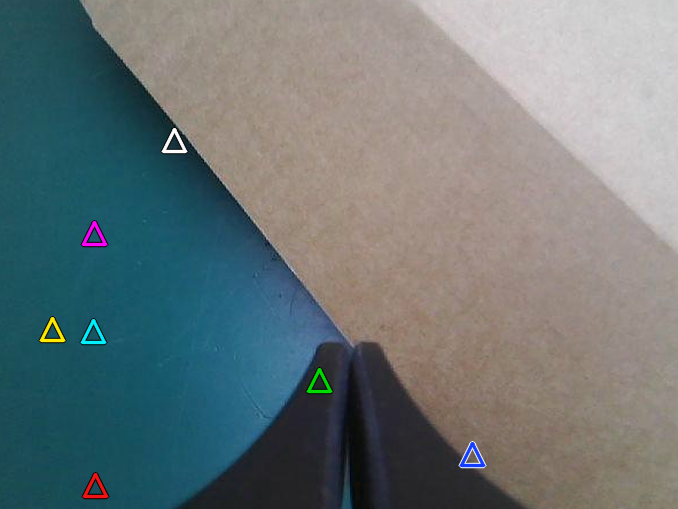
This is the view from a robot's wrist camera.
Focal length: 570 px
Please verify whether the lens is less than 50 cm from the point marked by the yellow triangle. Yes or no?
yes

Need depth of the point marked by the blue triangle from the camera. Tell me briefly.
About 18.0 cm from the camera.

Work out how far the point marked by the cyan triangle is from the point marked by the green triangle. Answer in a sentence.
The distance is about 18.6 cm.

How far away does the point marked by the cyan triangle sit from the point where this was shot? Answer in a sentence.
The point marked by the cyan triangle sits about 25.4 cm away.

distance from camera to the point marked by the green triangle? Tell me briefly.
Looks like 10.0 cm.

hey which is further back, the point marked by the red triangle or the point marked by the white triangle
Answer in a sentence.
The point marked by the white triangle lies farther out.

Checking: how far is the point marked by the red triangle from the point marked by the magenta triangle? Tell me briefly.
Roughly 10.8 cm in a straight line.

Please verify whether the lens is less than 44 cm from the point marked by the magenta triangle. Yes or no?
yes

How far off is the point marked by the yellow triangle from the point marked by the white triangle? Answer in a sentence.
They're about 10.2 cm apart.

